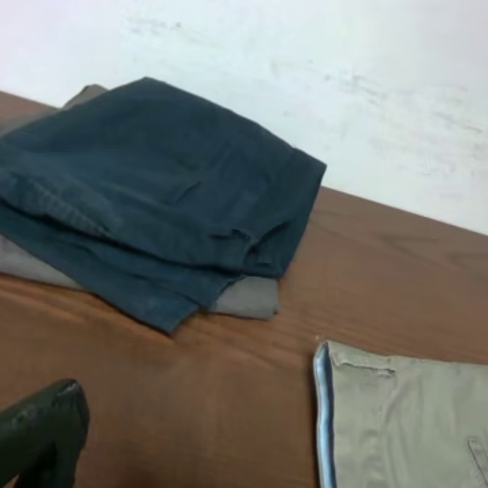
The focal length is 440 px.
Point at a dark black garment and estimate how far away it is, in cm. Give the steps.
Position in the image: (145, 189)
Edge pixels: (32, 123), (283, 273)
Apparent span = sqrt((283 - 32)**2 + (273 - 123)**2) = 292 px
Physical span ~ 27.6 cm
Depth = focal length * physical span / apparent span = 440 * 27.6 / 292 = 41.6 cm
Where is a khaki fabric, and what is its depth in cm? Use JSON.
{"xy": [416, 407], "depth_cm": 32.0}
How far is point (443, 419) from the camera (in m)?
0.320
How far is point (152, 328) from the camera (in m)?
0.316
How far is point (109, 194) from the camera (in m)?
0.369
